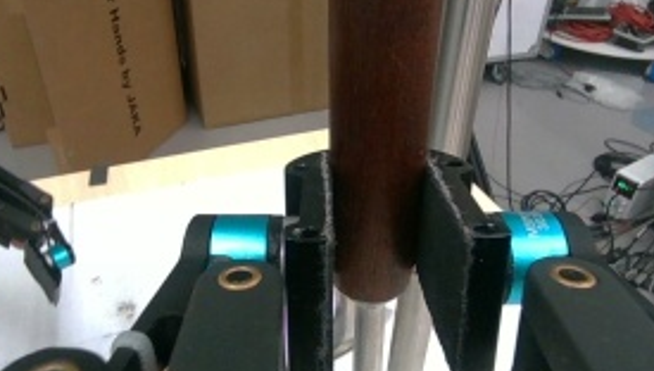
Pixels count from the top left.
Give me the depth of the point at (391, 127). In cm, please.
9
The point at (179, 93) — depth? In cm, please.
189
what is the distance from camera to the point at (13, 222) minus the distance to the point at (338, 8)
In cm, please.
24
